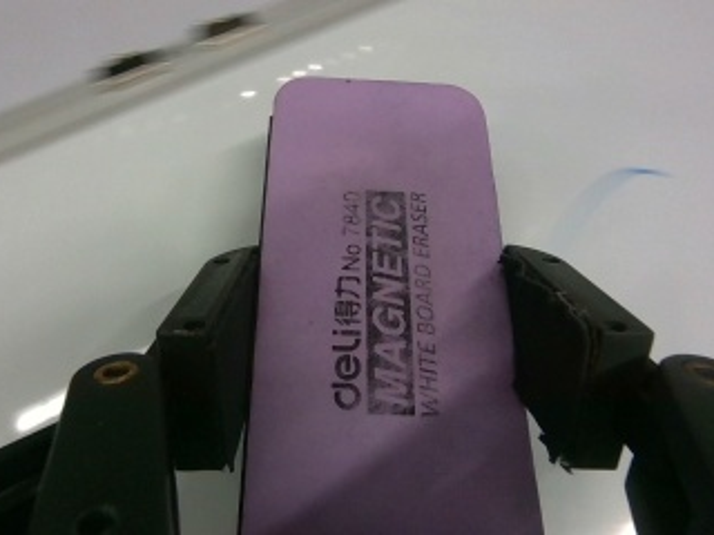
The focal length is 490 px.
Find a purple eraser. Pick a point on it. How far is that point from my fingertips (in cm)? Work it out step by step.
Where the fingertips would meet: pixel (376, 300), depth: about 11.4 cm
Purple eraser: pixel (389, 451), depth: about 7.7 cm
Forward = object depth - fingertip depth = 7.7 - 11.4 = -3.7 cm
Right of the fingertips: about -0.1 cm
Down from the fingertips: about 2.2 cm
Straight-line distance = sqrt(forward^2 + right^2 + down^2) = sqrt((-3.7)^2 + (-0.1)^2 + 2.2^2) = 4.3 cm
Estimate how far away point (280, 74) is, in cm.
15.6
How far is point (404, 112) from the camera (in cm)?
10.4
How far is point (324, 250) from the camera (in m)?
0.090
